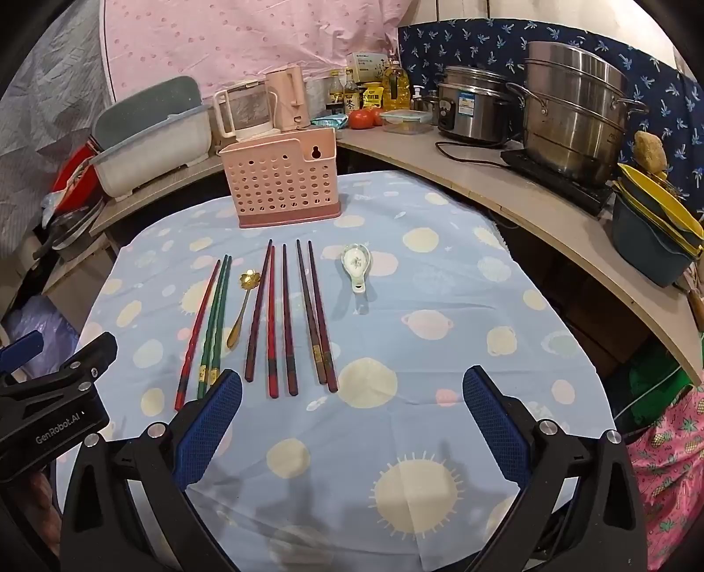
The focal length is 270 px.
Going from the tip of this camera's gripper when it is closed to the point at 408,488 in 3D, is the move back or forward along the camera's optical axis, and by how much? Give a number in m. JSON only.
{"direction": "forward", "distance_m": 0.034}

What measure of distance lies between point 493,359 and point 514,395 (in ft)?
0.14

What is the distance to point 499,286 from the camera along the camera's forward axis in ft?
1.01

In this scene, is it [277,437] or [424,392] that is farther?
[424,392]

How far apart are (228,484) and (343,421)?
113 millimetres

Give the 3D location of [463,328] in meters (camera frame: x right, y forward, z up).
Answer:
(0.114, 0.267, -0.033)

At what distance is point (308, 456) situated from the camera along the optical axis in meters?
0.18

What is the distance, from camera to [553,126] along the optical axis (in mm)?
375

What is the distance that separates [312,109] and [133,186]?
2.590ft

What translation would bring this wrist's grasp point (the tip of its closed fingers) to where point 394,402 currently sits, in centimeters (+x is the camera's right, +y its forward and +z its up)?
(3.3, 8.6, -5.3)

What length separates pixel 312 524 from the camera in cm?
14.5

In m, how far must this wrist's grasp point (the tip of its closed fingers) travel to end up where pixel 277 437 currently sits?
0.12

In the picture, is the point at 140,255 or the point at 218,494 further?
the point at 140,255

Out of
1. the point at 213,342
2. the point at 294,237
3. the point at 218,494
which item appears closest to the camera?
the point at 218,494

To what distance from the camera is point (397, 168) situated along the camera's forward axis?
2.025 ft

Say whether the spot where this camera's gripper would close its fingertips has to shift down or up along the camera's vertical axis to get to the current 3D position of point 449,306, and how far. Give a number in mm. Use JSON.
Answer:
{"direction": "up", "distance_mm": 25}

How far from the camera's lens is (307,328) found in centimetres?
27.9

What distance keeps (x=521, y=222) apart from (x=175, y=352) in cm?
53.2

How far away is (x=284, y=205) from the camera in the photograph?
429 millimetres

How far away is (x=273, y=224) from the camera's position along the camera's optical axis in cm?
44.3

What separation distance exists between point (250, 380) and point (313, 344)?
0.07 m

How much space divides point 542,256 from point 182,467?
60.9 cm

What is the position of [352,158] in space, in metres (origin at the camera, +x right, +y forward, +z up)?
(-0.005, 0.788, 0.436)

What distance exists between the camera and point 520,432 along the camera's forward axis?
0.06 meters

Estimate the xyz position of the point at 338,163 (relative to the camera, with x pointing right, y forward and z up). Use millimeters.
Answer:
(-55, 880, 468)

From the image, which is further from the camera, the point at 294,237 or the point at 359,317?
the point at 294,237

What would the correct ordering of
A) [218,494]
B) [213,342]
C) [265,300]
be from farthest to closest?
[265,300] → [213,342] → [218,494]
